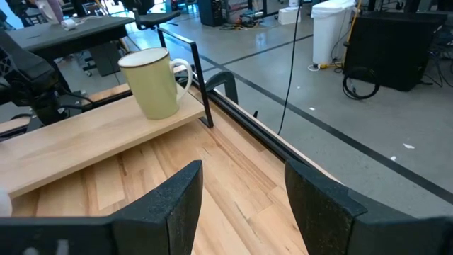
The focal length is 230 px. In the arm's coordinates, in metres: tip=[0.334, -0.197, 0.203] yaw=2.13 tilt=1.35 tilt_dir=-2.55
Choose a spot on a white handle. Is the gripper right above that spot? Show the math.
White handle: at (172, 64)
Going straight down, the gripper lands: below the image
Error right in the image: about -0.118 m
Error up in the image: about 0.345 m
Image right, in the arm's axes = (cos(yaw), sin(yaw)) = (cos(2.13), sin(2.13)) = (-0.531, 0.848)
Image up, in the arm's axes = (-sin(yaw), cos(yaw)) = (-0.848, -0.531)
Move = error right * image right + error up * image up = -0.118 * (-0.531, 0.848) + 0.345 * (-0.848, -0.531) = (-0.230, -0.283) m
Goal = tip + move = (0.334, -0.197) + (-0.230, -0.283) = (0.104, -0.480) m
Distance to move = sqrt((-0.230)^2 + (-0.283)^2) = 0.365 m
Lined up (within 0.02 m)? 0.365 >= 0.02, so no
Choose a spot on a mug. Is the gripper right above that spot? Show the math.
Mug: at (146, 66)
Going straight down, the gripper lands: below the image
Error right in the image: about -0.149 m
Error up in the image: about 0.300 m
Image right, in the arm's axes = (cos(yaw), sin(yaw)) = (cos(2.13), sin(2.13)) = (-0.531, 0.848)
Image up, in the arm's axes = (-sin(yaw), cos(yaw)) = (-0.848, -0.531)
Move = error right * image right + error up * image up = -0.149 * (-0.531, 0.848) + 0.300 * (-0.848, -0.531) = (-0.175, -0.286) m
Goal = tip + move = (0.334, -0.197) + (-0.175, -0.286) = (0.159, -0.483) m
Distance to move = sqrt((-0.175)^2 + (-0.286)^2) = 0.335 m
Lined up (within 0.02 m)? 0.335 >= 0.02, so no
